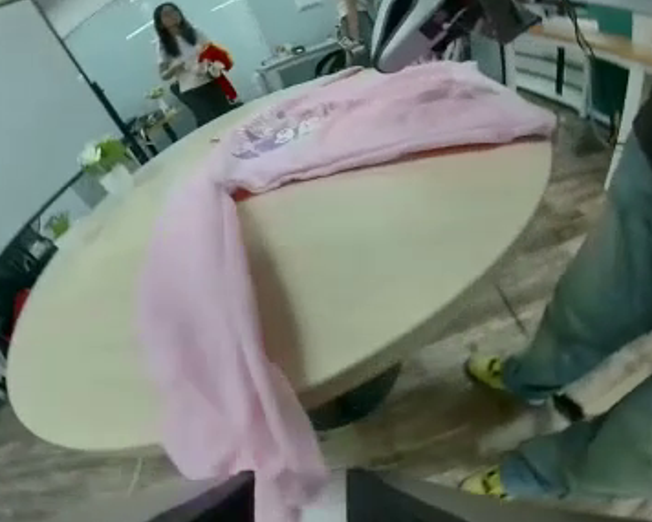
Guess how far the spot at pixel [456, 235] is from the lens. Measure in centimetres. It's roughly 18.6 cm from the lens.
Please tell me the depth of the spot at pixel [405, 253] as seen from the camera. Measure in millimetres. About 186 mm.
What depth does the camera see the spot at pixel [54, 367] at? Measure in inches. Close to 8.3 in.
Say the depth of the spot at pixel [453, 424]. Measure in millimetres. It's 704 mm away.
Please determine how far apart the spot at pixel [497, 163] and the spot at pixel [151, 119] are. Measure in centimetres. roughly 306.7 cm
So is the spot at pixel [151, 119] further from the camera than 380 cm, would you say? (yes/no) no
